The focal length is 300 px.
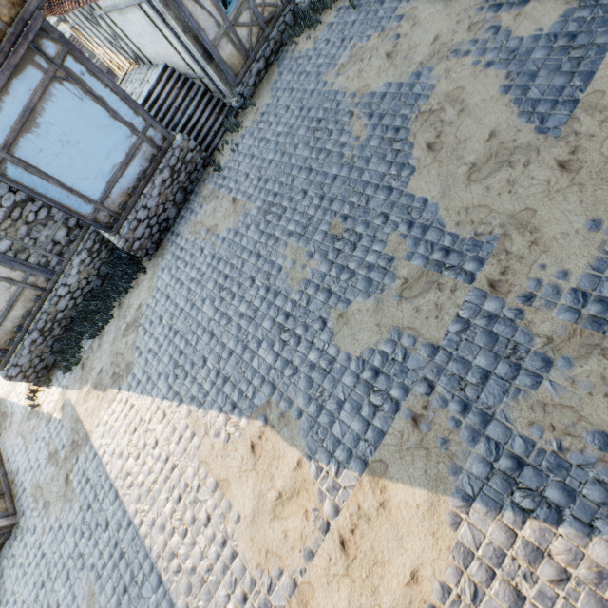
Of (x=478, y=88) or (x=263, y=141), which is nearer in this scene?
(x=478, y=88)

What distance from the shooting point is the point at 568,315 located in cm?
383

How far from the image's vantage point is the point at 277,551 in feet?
15.2

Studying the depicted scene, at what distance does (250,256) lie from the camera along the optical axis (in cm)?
677

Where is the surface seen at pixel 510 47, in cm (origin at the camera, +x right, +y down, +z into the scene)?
(359, -445, 529)

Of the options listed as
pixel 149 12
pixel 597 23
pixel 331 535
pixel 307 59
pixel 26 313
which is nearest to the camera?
pixel 331 535

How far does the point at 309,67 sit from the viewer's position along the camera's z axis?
25.5 feet

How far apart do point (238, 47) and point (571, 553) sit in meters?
11.4

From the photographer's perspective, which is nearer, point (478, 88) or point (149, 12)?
point (478, 88)

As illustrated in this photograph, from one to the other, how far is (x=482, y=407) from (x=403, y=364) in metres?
1.12

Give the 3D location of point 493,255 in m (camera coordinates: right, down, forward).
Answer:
(2.77, -0.72, 4.45)

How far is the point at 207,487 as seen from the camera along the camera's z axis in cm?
555

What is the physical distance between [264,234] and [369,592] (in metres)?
6.25

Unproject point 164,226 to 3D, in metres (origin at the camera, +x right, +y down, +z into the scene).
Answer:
(-3.85, -2.14, 8.41)

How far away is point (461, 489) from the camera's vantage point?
12.6 feet

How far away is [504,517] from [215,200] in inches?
326

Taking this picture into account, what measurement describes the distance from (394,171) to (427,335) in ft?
10.3

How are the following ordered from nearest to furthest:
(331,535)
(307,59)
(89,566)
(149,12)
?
(331,535)
(89,566)
(149,12)
(307,59)

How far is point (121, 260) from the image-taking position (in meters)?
8.86

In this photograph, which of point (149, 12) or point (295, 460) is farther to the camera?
point (149, 12)

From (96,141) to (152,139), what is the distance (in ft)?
4.10

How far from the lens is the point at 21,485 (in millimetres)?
8297

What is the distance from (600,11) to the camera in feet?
15.6
